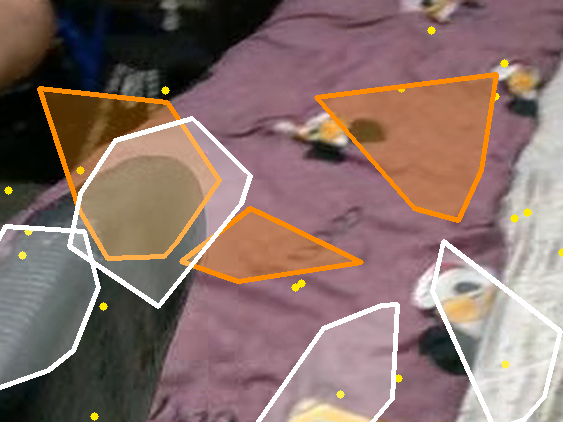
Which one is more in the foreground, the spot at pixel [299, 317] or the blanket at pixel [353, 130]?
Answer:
The spot at pixel [299, 317].
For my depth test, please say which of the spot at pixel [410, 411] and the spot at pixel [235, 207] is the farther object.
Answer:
The spot at pixel [235, 207].
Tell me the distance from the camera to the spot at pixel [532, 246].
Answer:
0.735 m.
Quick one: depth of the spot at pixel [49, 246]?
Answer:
0.073 m.
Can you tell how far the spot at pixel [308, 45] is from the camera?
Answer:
1.146 m.
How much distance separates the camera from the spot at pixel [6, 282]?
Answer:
0.069 m.
